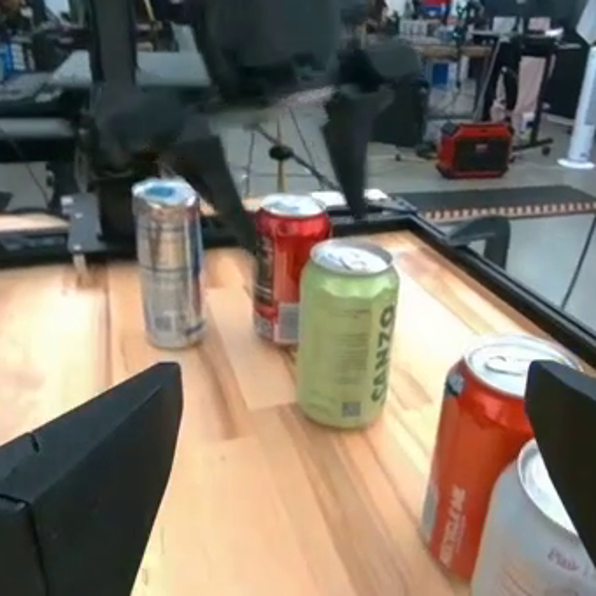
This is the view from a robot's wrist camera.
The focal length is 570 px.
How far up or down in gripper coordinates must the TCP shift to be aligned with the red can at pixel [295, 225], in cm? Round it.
down 6 cm
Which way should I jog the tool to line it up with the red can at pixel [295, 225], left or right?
left
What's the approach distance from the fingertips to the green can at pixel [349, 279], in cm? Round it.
24 cm
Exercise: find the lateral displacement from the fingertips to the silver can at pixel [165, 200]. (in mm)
left 120 mm
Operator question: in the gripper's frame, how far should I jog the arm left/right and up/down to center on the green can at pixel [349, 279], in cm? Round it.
right 2 cm / down 7 cm
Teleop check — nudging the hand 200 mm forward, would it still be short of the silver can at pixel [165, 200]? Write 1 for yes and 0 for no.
1
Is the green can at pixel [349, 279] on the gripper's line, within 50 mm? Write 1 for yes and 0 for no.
0
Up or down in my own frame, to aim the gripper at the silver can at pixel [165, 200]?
down
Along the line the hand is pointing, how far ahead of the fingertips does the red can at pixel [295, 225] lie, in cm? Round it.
34 cm
